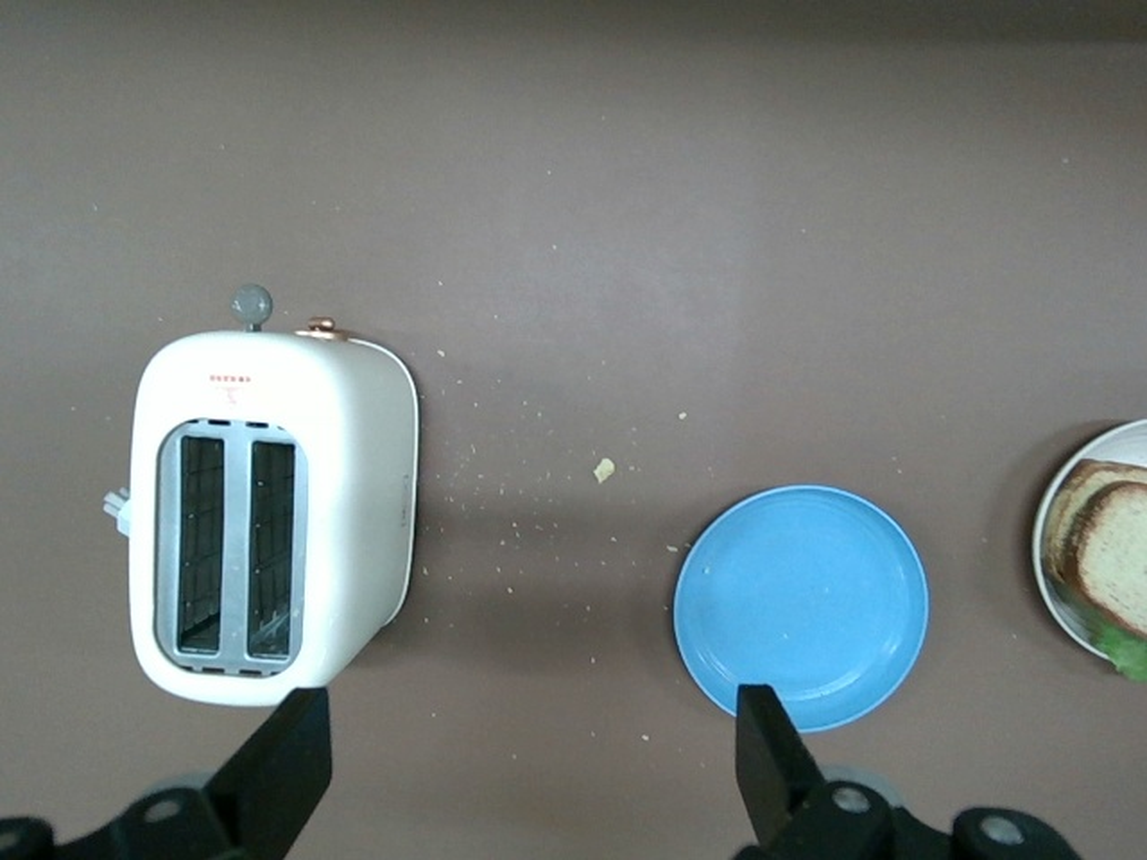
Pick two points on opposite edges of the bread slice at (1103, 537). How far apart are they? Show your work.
Real span ≈ 9.7 cm
Edge pixels: (1103, 488), (1103, 617)
Span in the image = 617 - 488 = 129 px
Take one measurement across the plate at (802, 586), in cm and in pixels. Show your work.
Real span ≈ 19.5 cm
Edge pixels: (682, 575), (923, 635)
Span in the image = √((923 - 682)² + (635 - 575)²) = 248 px
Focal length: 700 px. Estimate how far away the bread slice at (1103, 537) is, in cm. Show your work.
Distance from the camera = focal length × real span / span in the image = 700 × 9.7 / 129 = 52.6 cm
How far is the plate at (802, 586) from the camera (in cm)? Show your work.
Distance from the camera = focal length × real span / span in the image = 700 × 19.5 / 248 = 55.0 cm
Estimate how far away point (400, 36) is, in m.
0.523
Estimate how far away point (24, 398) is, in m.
0.549
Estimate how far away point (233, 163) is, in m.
0.532
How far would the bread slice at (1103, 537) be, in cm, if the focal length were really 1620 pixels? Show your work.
Distance from the camera = focal length × real span / span in the image = 1620 × 9.7 / 129 = 121.8 cm
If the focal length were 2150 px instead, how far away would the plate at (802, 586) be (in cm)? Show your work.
Distance from the camera = focal length × real span / span in the image = 2150 × 19.5 / 248 = 169.1 cm
